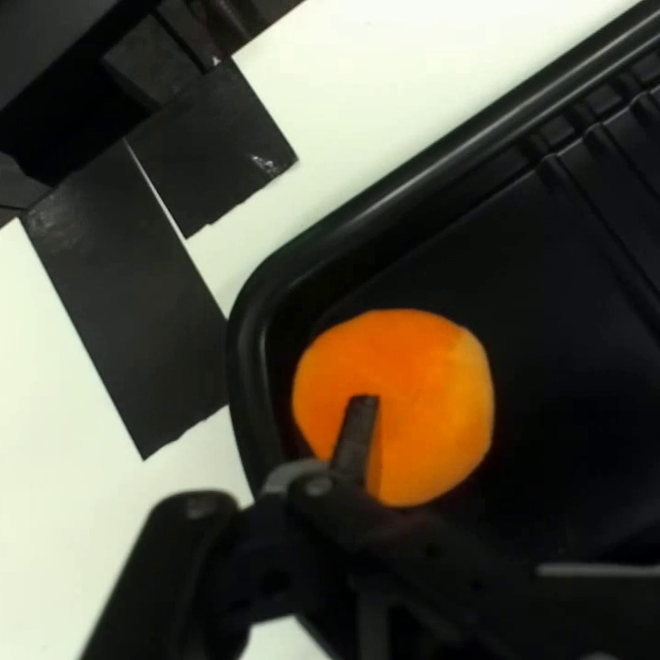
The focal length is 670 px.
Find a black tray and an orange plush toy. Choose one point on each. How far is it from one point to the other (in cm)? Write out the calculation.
Black tray: at (601, 331), depth: about 20.8 cm
Orange plush toy: at (441, 384), depth: about 17.4 cm
Difference across the image: about 5.2 cm
Depth difference = 20.8 - 17.4 = 3.4 cm
Total distance = sqrt(difference across the image^2 + depth difference^2) = sqrt(5.2^2 + 3.4^2) = 6.2 cm
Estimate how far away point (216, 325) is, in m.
0.233
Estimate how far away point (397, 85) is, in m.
0.231
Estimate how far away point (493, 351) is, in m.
0.213
